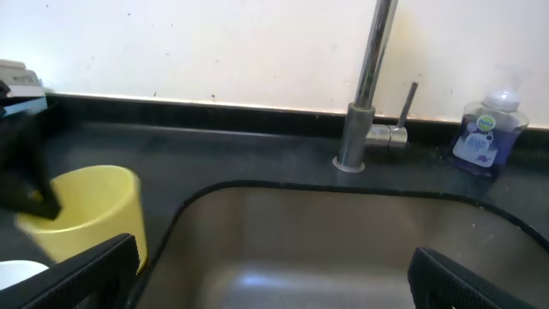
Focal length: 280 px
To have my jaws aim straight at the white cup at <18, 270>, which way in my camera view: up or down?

Down.

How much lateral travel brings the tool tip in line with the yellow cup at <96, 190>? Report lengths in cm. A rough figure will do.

Left 15cm.

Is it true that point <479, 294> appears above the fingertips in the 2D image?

No.

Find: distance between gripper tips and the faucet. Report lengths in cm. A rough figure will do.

34cm.

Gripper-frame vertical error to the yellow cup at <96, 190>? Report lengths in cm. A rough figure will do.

Down 6cm.

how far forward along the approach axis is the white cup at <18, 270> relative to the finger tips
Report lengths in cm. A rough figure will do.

9cm.

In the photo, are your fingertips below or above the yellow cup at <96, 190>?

Below.

